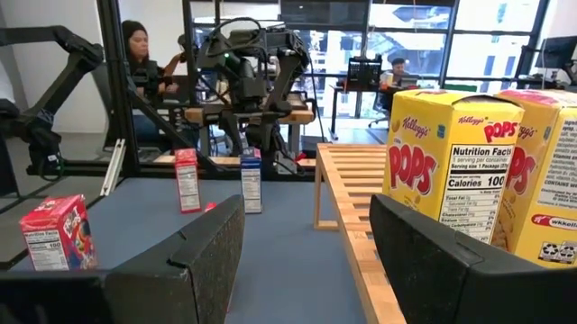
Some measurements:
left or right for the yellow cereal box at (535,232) Right
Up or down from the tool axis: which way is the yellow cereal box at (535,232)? Down
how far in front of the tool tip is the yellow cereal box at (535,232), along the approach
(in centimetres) 4.5 centimetres
